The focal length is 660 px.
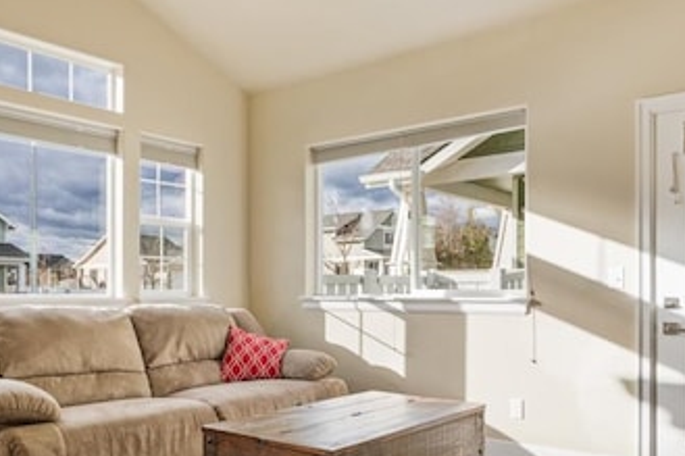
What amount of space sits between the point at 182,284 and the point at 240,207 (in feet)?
2.77

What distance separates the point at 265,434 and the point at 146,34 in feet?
11.2

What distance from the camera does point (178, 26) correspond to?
5057 mm

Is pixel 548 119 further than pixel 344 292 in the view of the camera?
No

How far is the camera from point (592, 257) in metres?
3.89

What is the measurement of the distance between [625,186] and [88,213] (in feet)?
11.4

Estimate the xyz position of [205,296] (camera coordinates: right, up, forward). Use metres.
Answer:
(-1.10, -0.56, 5.22)

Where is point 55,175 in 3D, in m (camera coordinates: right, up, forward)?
(-1.93, 0.34, 4.44)

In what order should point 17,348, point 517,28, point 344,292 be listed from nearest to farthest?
point 17,348
point 517,28
point 344,292

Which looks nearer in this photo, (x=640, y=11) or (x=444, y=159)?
(x=640, y=11)

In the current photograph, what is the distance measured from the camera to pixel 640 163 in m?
3.79

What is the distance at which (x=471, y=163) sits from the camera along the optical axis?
15.0 ft

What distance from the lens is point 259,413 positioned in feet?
12.7

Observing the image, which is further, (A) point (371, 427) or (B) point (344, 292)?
(B) point (344, 292)

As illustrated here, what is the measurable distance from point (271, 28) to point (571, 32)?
2.04 m

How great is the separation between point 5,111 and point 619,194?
12.2 feet

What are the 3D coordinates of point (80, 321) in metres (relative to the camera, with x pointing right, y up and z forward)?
(-1.58, -0.57, 3.91)

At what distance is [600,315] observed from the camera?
3826 mm

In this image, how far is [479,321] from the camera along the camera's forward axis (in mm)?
4293

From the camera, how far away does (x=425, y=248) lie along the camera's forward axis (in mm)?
4718

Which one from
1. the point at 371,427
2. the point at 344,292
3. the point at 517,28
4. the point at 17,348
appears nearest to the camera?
the point at 371,427

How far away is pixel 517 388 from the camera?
409cm

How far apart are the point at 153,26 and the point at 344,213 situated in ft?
6.49
